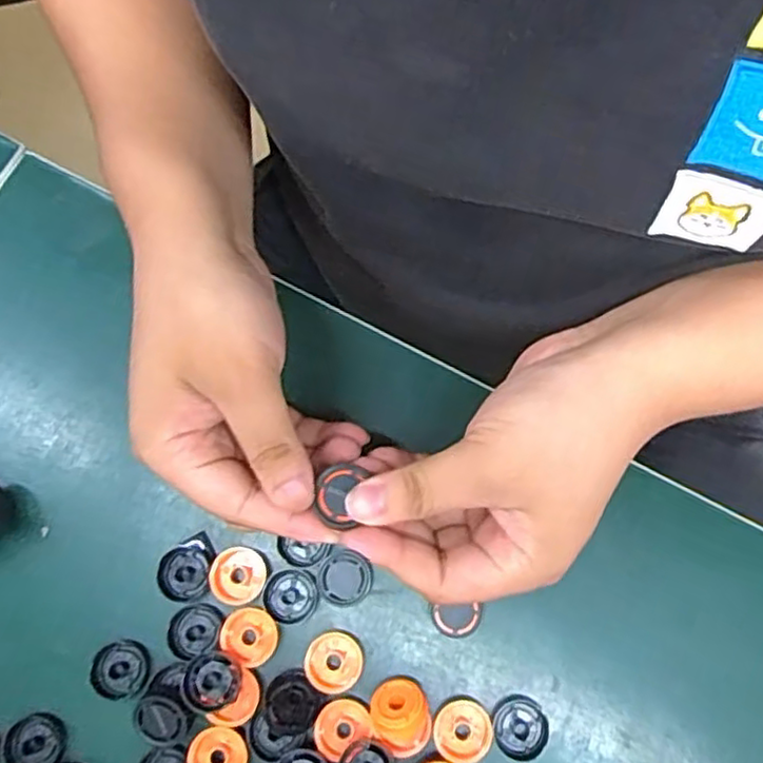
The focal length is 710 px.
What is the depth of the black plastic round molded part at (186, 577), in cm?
34.0
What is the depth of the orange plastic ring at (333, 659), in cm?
32.8
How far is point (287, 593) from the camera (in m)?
0.334
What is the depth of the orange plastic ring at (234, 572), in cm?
33.8
